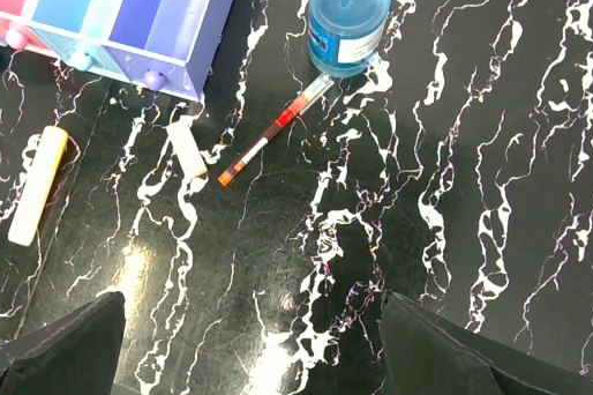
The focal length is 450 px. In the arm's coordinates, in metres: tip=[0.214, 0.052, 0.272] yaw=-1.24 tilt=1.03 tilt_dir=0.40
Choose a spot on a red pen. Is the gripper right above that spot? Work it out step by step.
Red pen: at (285, 117)
Going straight down, the gripper lands at: (284, 309)
Offset right in the picture ≈ 0.005 m
Offset up in the picture ≈ 0.178 m
Picture right, in the arm's axes = (cos(yaw), sin(yaw)) = (cos(-1.24), sin(-1.24)) = (0.325, -0.946)
Picture up, in the arm's axes = (-sin(yaw), cos(yaw)) = (0.946, 0.325)
Move = offset right × picture right + offset up × picture up = 0.005 × (0.325, -0.946) + 0.178 × (0.946, 0.325) = (0.170, 0.053) m
Target = tip + move = (0.214, 0.052) + (0.170, 0.053) = (0.384, 0.105) m
Distance to move = √(0.170² + 0.053²) = 0.178 m
Lined up (within 0.02 m)? 0.178 ≥ 0.02, so no
